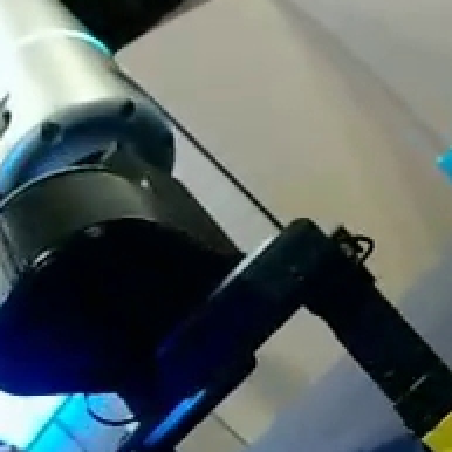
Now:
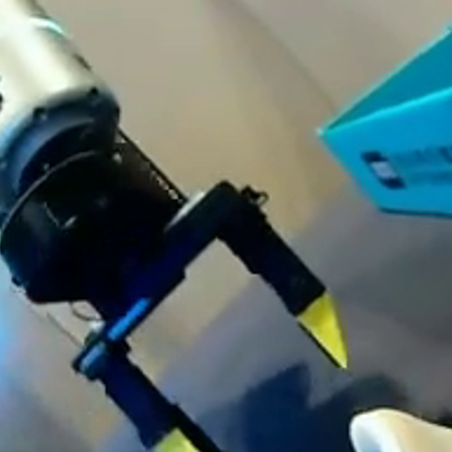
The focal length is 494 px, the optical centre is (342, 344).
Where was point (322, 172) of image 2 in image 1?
[442, 217]
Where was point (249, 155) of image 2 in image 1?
[364, 208]
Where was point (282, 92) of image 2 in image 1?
[395, 141]
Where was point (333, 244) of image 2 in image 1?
out of view
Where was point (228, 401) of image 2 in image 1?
out of view
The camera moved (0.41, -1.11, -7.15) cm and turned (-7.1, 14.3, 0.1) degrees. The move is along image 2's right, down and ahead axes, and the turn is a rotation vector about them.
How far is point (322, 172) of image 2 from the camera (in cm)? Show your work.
In image 1: (442, 217)
Lens distortion: too large to triangulate
Estimated depth ≈ 176.1 cm
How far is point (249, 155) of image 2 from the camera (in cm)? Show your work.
In image 1: (364, 208)
Lens distortion: too large to triangulate
Estimated depth ≈ 158.7 cm
